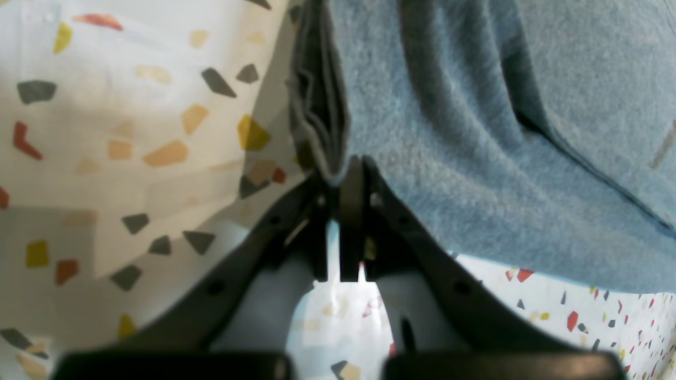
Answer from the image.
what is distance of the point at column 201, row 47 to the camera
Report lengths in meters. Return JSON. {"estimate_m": 0.10}
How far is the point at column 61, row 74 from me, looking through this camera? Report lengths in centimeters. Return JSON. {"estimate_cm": 9}
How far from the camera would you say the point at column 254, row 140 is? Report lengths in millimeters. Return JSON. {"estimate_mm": 112}
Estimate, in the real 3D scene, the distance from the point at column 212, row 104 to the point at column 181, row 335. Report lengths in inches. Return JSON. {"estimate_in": 3}
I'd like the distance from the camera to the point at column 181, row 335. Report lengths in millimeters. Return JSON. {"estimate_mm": 54}
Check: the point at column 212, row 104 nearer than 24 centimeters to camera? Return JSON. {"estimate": true}
